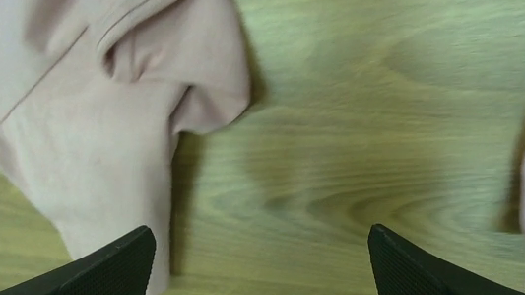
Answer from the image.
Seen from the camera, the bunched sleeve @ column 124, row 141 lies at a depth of 20.6 centimetres.
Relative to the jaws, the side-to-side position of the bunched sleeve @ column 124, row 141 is 7.3 centimetres left.
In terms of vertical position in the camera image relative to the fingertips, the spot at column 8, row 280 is further down.
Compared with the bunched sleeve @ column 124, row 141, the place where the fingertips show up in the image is lower.
